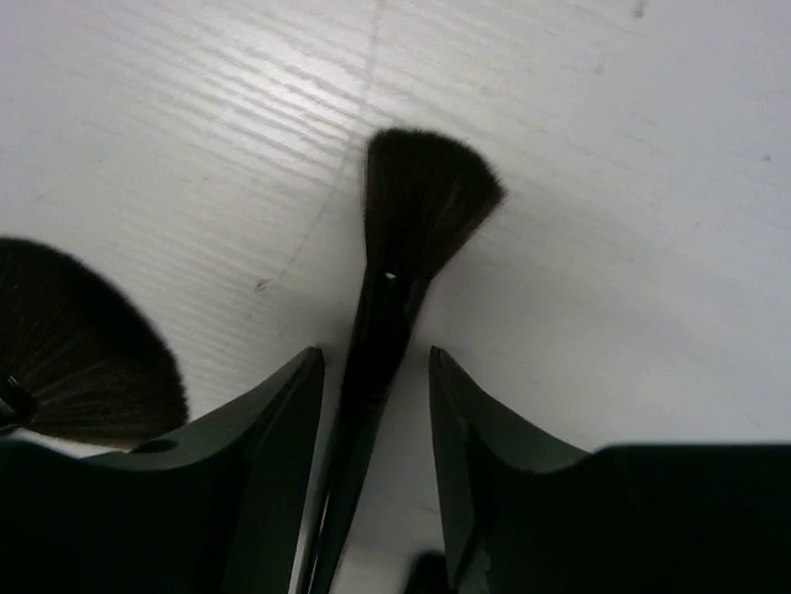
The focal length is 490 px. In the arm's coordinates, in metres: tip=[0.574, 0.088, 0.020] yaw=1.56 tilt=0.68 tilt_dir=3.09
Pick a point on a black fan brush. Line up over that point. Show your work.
Black fan brush: at (89, 376)
Going straight down, the gripper lands at: (375, 358)
Gap right in the image ≈ -0.087 m
Gap up in the image ≈ -0.005 m
Image right, in the arm's axes = (cos(yaw), sin(yaw)) = (cos(1.56), sin(1.56)) = (0.011, 1.000)
Image up, in the arm's axes = (-sin(yaw), cos(yaw)) = (-1.000, 0.011)
Move = gap right × image right + gap up × image up = -0.087 × (0.011, 1.000) + (-0.005) × (-1.000, 0.011) = (0.004, -0.087) m
New position = tip + move = (0.574, 0.088) + (0.004, -0.087) = (0.578, 0.001) m
Distance to move = √(0.004² + (-0.087)²) = 0.087 m
Already lined up (within 0.02 m)? 0.087 ≥ 0.02, so no
